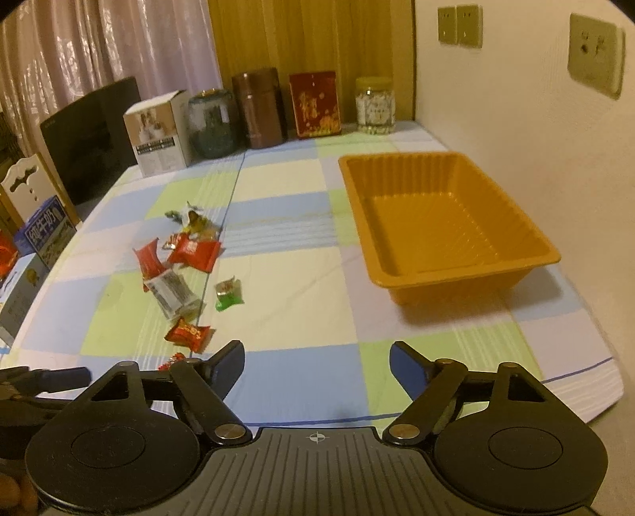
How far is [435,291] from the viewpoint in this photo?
26.5cm

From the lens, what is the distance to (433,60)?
509 mm

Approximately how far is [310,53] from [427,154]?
44.6 centimetres

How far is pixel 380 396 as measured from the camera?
21.7 cm

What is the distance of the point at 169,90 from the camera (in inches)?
48.75

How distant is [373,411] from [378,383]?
0.024 m

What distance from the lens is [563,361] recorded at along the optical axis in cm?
20.0

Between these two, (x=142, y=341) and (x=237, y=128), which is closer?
(x=142, y=341)

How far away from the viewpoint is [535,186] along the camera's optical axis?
33.7 centimetres

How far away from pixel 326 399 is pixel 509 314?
0.197 meters

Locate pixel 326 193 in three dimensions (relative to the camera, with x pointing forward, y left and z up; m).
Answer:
(0.458, -0.019, 0.128)

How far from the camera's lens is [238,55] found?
571mm

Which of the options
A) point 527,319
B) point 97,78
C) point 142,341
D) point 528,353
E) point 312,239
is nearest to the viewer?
point 528,353

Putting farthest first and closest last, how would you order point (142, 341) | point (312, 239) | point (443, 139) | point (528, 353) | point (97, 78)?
point (97, 78) > point (443, 139) > point (312, 239) > point (142, 341) > point (528, 353)

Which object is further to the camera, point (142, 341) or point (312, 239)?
point (312, 239)

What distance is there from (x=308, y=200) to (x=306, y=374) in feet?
0.952

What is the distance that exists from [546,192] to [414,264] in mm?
242

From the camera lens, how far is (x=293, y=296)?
1.013ft

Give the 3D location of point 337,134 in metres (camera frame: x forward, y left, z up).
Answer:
(0.661, -0.057, 0.338)

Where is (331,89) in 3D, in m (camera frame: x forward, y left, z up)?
(0.581, -0.038, 0.421)

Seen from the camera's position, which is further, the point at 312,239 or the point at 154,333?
the point at 312,239

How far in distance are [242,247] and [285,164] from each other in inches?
10.64

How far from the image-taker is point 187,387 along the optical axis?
2.91 inches
